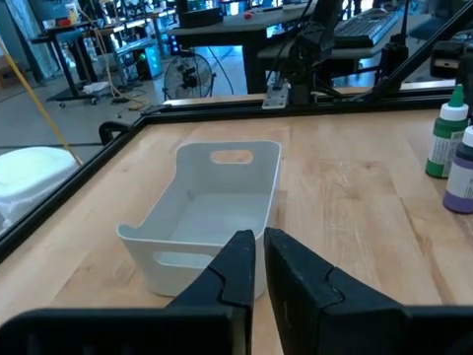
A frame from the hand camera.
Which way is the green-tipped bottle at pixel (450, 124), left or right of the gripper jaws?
Right
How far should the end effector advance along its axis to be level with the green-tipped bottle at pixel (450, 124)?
11.5 in
